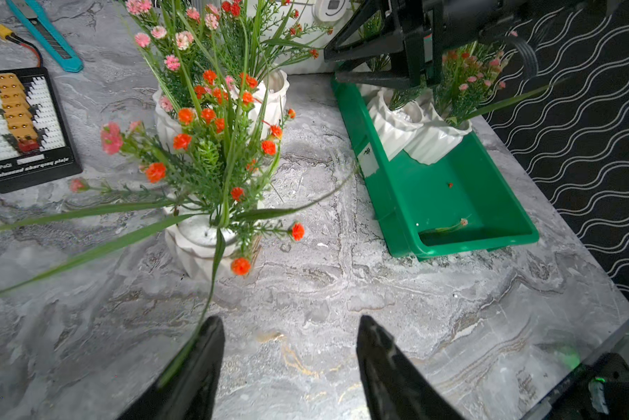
Does the green storage box at [416, 204] come before or after the image centre in a left-to-right scan?
Answer:
after
Relative to the potted gypsophila at [164, 41], which way, left or right in the camera view, is the gripper's sideways misalignment?
Answer:
right
Placing a thin print of this photo face up on a lightbox and looking down, which side would the green storage box at [416, 204] appear on: left or right?
Answer:
right
